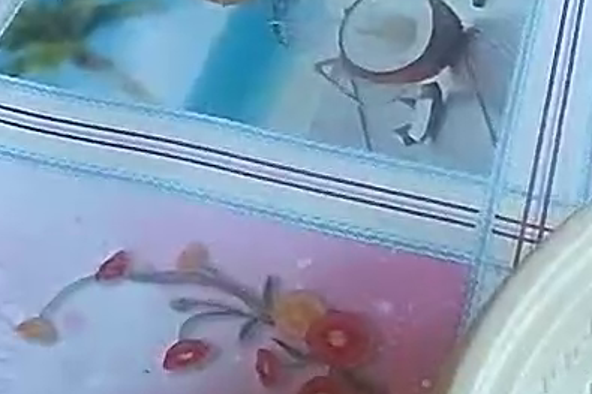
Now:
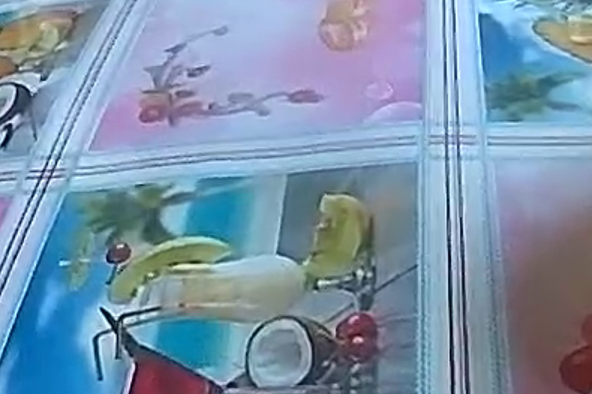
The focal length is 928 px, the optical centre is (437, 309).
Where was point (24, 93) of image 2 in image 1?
[450, 23]
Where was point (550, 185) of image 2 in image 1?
out of view
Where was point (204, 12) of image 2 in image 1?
out of view
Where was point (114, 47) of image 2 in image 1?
out of view
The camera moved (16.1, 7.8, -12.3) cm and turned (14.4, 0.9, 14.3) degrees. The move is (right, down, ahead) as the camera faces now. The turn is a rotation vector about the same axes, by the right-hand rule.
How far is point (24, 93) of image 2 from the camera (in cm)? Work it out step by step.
Match in image 1: (450, 23)
Lens distortion: too large to triangulate
Depth by eye ≈ 35.2 cm
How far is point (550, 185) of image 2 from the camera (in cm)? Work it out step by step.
Match in image 1: out of view, so can't triangulate
Depth by eye ≈ 29.2 cm
